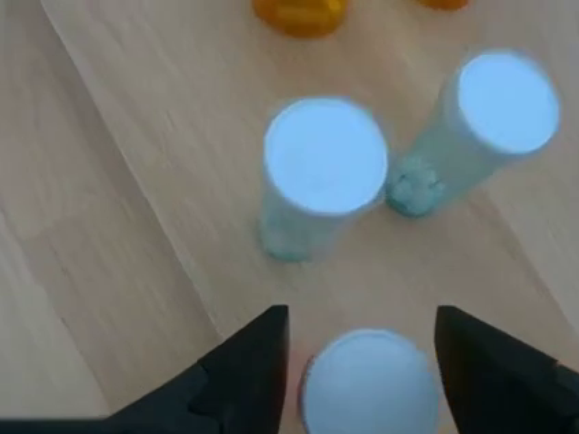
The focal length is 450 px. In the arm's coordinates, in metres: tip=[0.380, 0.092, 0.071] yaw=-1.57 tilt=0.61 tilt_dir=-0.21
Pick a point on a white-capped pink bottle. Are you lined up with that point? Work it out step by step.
White-capped pink bottle: at (367, 401)
Spot straight below the gripper: (341, 328)
Offset right in the image ≈ -0.007 m (measured parallel to the ground, though from here the point appears right of the landing spot)
Offset up in the image ≈ -0.016 m
Image right, in the arm's axes = (cos(yaw), sin(yaw)) = (cos(-1.57), sin(-1.57)) = (0.001, -1.000)
Image up, in the arm's axes = (-sin(yaw), cos(yaw)) = (1.000, 0.001)
Move = offset right × image right + offset up × image up = -0.007 × (0.001, -1.000) + (-0.016) × (1.000, 0.001) = (-0.016, 0.007) m
Goal = tip + move = (0.380, 0.092) + (-0.016, 0.007) = (0.364, 0.099) m
Distance to move = √((-0.016)² + 0.007²) = 0.017 m
Lined up (within 0.02 m)? 0.017 < 0.02, so yes
